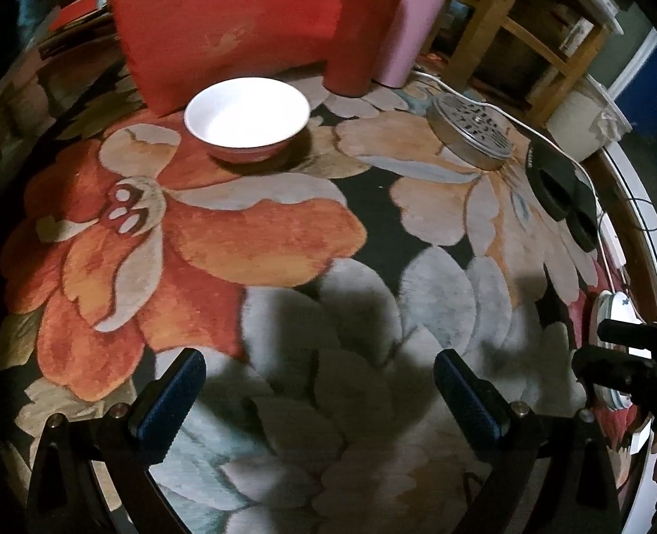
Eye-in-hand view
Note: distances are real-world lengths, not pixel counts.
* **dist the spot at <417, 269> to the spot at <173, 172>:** 24.5 centimetres
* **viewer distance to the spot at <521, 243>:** 28.8 centimetres
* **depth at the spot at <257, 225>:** 21.8 centimetres
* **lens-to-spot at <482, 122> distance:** 32.5 centimetres
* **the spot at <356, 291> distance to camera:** 21.5 centimetres
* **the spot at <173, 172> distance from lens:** 22.1 centimetres
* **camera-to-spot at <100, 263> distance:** 17.3 centimetres
